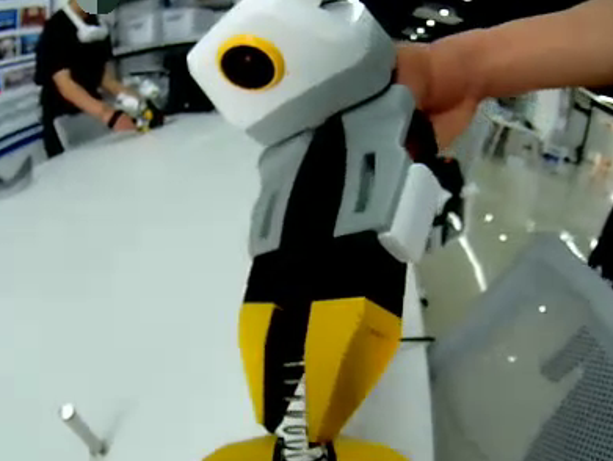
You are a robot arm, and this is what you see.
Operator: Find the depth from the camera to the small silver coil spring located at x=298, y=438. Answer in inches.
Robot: 3.9 inches.
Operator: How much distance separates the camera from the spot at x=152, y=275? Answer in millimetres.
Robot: 374 millimetres.
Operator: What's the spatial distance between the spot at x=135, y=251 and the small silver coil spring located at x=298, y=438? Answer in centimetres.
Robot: 40.1 centimetres.
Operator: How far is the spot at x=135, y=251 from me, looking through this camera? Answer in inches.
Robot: 16.6 inches.
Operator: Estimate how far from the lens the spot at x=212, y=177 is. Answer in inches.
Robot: 27.2 inches.
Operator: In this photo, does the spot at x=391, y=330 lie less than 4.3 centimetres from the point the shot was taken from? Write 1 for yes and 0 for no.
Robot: 0
